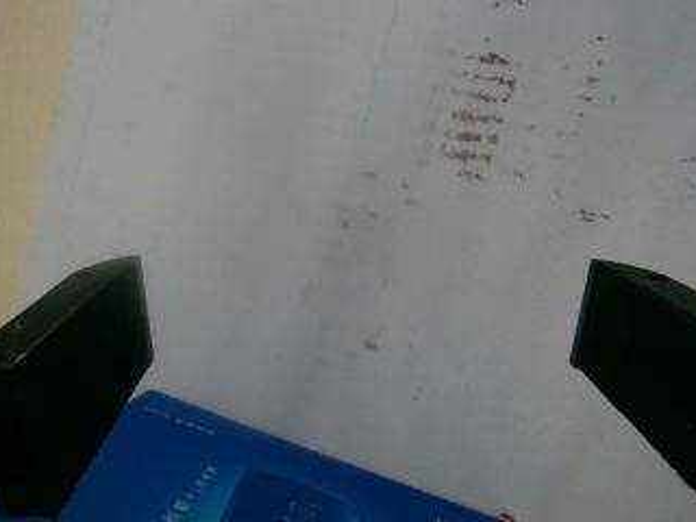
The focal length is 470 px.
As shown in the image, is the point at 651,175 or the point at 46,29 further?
the point at 46,29

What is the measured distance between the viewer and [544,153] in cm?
27.6

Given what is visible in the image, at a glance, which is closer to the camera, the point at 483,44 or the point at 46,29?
the point at 483,44

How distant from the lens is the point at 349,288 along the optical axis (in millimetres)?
292

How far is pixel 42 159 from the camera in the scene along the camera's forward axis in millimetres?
325

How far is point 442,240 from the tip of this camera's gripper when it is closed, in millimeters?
181

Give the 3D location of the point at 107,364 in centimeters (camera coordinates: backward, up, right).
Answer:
(-7.7, -1.8, -4.1)

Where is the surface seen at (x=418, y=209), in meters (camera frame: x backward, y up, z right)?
(-0.285, 0.030, 0.041)

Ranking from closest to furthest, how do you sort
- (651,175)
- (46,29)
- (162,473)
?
(162,473) < (651,175) < (46,29)

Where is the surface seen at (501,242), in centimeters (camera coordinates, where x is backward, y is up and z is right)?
(-28.2, 1.1, 8.8)

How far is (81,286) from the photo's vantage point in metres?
0.077

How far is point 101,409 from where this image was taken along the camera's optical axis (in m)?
0.076

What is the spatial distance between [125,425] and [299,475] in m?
0.103

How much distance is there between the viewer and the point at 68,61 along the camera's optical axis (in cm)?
30.2

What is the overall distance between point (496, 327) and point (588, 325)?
0.641ft

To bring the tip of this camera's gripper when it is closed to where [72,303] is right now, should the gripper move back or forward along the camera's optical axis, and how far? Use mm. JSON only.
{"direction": "back", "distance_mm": 43}

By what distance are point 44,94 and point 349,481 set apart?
0.333 m

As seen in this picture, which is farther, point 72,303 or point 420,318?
point 420,318

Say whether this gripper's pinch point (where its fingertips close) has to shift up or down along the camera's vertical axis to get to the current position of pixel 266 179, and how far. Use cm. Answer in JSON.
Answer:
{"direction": "up", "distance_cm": 5.9}

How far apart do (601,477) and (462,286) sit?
0.453 ft

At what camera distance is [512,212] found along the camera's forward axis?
0.919ft

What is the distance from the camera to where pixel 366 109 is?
284 mm

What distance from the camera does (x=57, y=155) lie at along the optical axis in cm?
30.7

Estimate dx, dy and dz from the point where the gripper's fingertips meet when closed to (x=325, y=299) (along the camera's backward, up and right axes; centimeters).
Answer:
(-18.0, -1.6, -1.6)

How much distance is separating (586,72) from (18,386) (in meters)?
0.301

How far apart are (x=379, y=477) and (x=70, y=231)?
26.1 centimetres

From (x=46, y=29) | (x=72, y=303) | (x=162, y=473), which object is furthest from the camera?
(x=46, y=29)
